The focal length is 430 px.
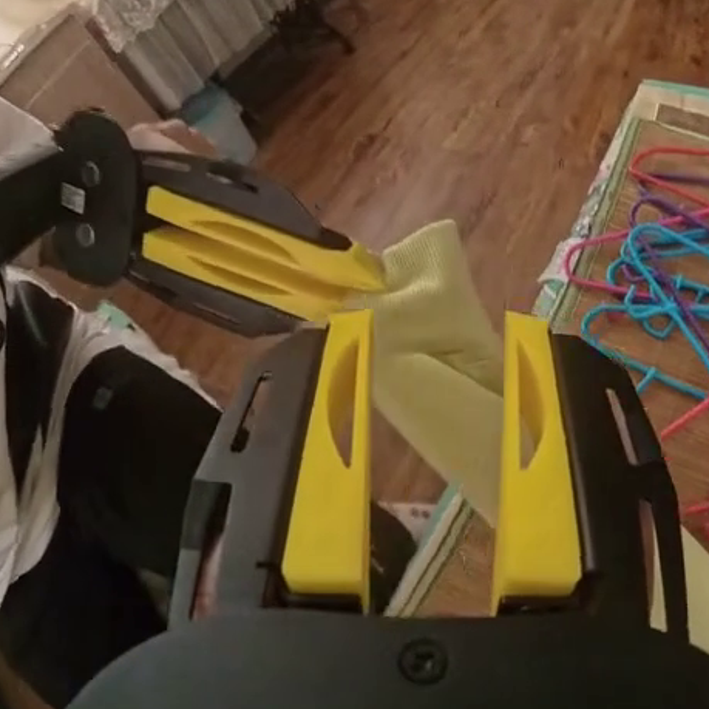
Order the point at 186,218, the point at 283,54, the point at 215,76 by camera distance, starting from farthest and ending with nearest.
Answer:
the point at 283,54, the point at 215,76, the point at 186,218

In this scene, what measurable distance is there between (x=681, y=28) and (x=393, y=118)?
4.433 ft

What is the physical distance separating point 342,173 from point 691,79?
54.30 inches

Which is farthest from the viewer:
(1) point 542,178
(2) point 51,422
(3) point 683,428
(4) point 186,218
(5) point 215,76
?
(5) point 215,76

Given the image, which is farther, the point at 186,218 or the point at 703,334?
the point at 703,334

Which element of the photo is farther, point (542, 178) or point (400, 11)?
point (400, 11)

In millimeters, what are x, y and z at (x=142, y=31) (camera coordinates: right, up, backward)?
(-776, 1078, -1164)

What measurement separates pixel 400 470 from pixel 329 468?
38.77 inches

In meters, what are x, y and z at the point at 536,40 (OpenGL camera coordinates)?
(0.733, 1.327, -1.427)

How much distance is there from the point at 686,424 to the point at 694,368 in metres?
0.054

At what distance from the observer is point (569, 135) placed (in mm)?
1182

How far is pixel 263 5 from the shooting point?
56.47 inches

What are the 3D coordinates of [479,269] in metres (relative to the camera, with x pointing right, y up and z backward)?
(0.338, 0.232, -1.134)

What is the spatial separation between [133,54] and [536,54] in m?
1.539

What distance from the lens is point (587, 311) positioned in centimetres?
38.5

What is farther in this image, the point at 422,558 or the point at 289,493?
the point at 422,558

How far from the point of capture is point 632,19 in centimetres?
127.3

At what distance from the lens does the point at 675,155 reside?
39.0 centimetres

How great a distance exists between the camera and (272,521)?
0.233 ft

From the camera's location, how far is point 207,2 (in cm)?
126.2

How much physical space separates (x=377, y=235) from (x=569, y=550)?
1342 millimetres

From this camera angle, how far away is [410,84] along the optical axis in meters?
1.601

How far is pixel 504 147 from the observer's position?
1.271 meters
